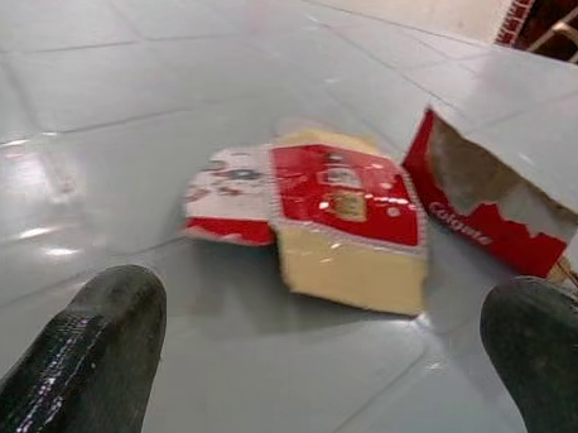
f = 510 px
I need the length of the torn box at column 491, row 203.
0.100 m

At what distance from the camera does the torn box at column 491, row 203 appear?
0.254 m

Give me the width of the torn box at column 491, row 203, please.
0.042 m

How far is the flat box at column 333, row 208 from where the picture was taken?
0.239 m

